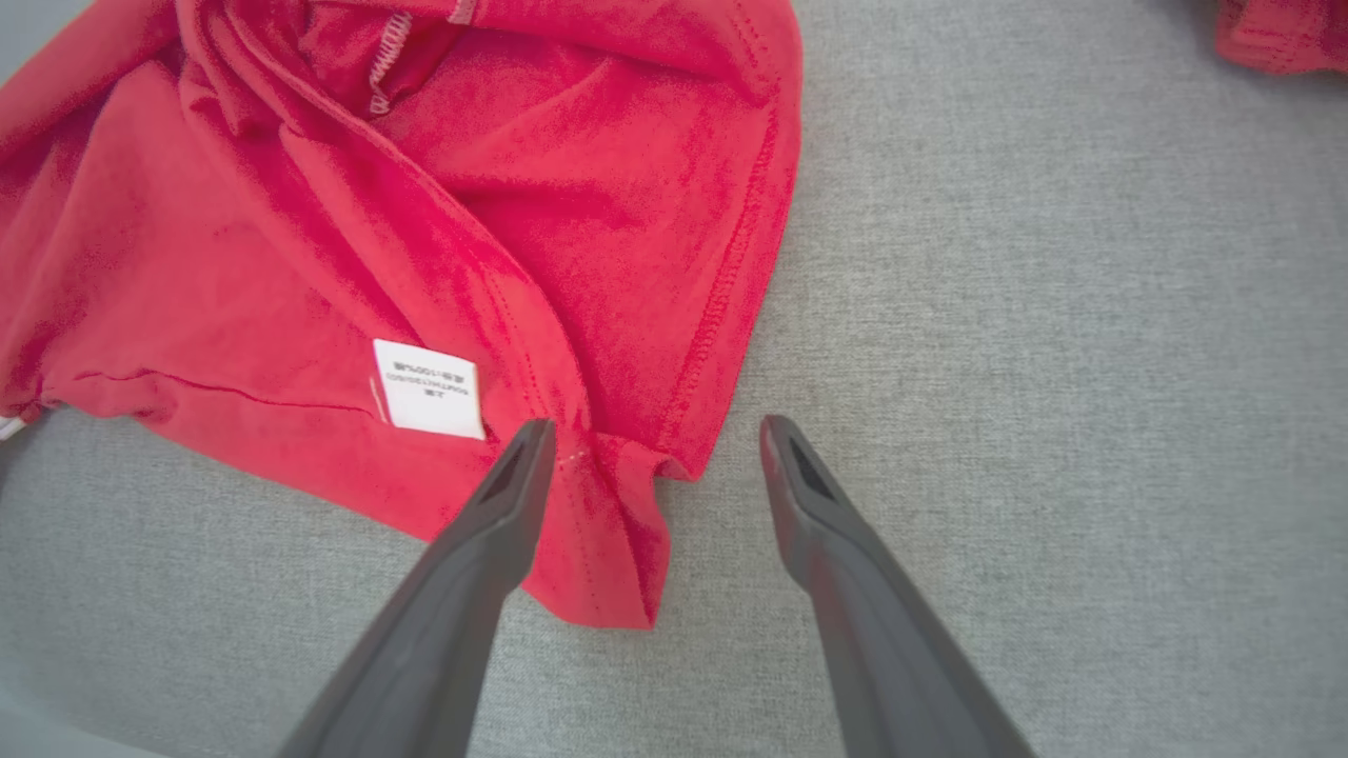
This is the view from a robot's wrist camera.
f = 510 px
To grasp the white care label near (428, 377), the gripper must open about three centimetres.
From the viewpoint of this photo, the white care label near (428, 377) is thirteen centimetres away.
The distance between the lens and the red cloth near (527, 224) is seventeen centimetres.
